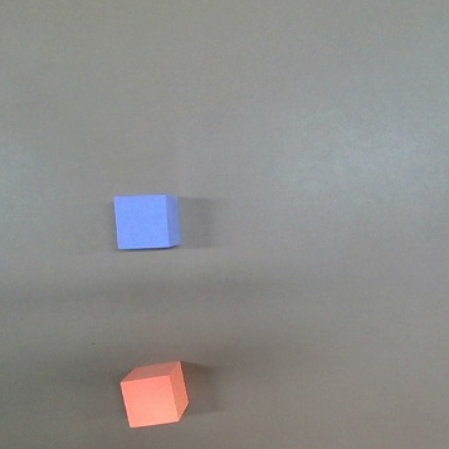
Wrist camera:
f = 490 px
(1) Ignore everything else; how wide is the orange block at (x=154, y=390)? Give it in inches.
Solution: 3.0 inches
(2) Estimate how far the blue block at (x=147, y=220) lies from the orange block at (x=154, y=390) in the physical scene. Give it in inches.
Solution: 8.0 inches
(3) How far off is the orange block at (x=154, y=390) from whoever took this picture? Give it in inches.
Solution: 23.3 inches
